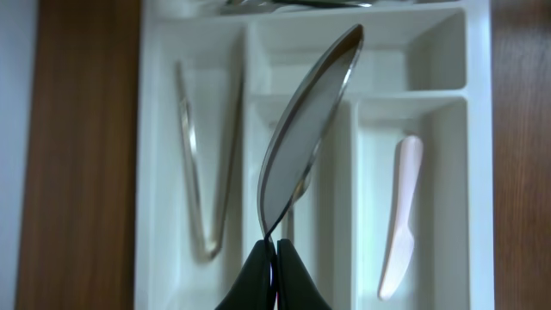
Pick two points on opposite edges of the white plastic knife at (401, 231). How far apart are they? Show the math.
Physical size: about 16.8 cm
Endpoints: (392, 293), (416, 136)
Size in the image = sqrt((416 - 392)^2 + (293 - 136)^2) = 159 px
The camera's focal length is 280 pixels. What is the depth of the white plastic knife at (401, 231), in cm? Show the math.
Distance = focal length * physical size / size in the image = 280 * 16.8 / 159 = 29.6 cm
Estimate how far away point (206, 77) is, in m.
0.33
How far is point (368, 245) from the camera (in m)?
0.30
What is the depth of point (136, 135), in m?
0.34
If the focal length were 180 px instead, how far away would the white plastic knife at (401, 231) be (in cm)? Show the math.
Distance = focal length * physical size / size in the image = 180 * 16.8 / 159 = 19.0 cm
